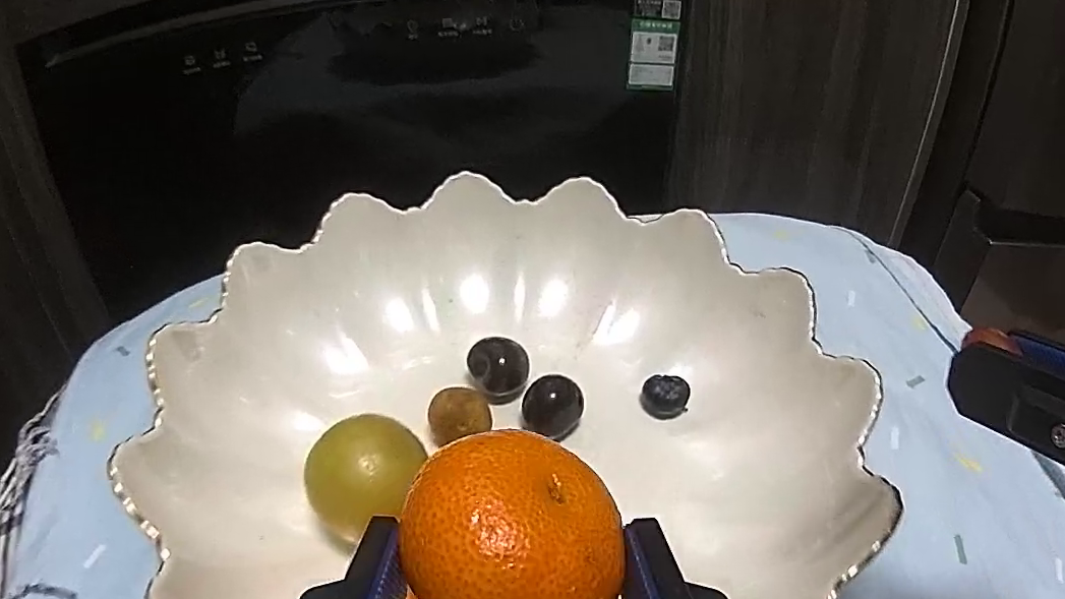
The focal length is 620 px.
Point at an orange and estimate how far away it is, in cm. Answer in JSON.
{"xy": [511, 529], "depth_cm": 10.0}
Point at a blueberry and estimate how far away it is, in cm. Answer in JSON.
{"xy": [550, 410], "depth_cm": 25.9}
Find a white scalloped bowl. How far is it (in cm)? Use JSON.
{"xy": [771, 511], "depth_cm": 22.2}
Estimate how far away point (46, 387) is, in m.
0.494
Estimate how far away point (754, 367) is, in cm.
26.5
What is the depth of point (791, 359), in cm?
24.9
